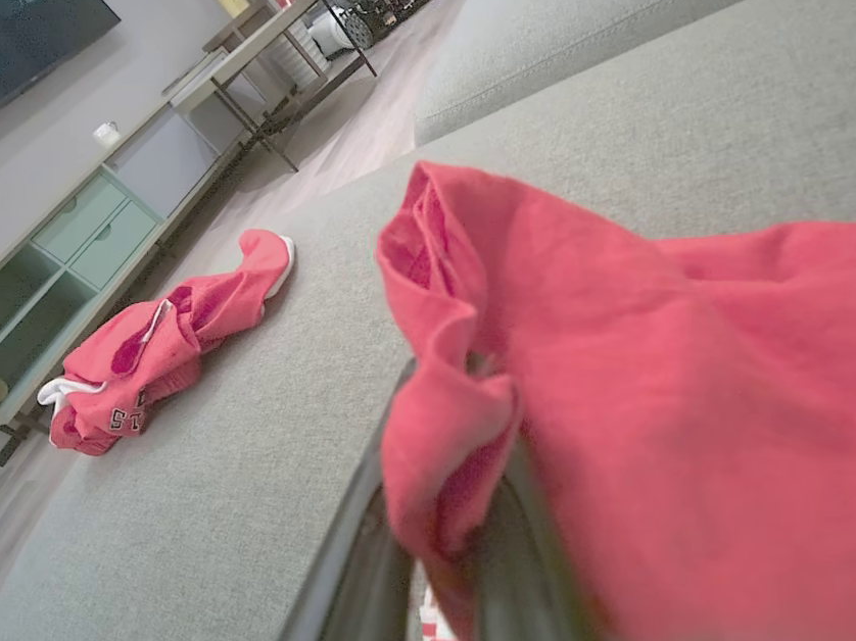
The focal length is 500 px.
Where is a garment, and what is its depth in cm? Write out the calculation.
Location: (134, 364)
Edges: (52, 442), (276, 234)
Apparent size = sqrt((276 - 52)^2 + (442 - 234)^2) = 306 px
Physical size: about 23.2 cm
Distance = focal length * physical size / apparent size = 500 * 23.2 / 306 = 37.9 cm
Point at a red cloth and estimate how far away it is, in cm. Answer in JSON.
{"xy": [792, 393], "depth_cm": 10.1}
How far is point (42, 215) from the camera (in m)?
1.783
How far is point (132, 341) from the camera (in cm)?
35.9
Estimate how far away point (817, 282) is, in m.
0.116
